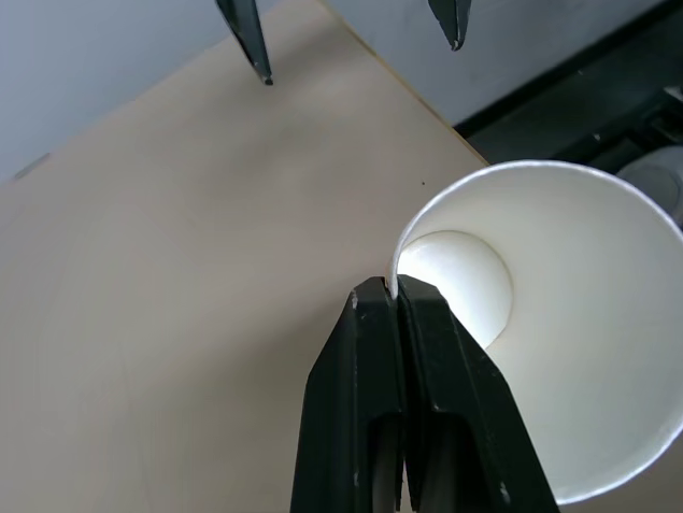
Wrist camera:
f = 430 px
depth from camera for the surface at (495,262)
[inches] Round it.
6
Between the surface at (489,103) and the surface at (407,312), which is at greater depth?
surface at (489,103)
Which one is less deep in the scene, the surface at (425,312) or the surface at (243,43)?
surface at (425,312)
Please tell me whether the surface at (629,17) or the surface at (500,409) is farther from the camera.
surface at (629,17)
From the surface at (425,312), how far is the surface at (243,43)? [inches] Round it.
5
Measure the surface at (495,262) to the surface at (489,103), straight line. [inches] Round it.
40
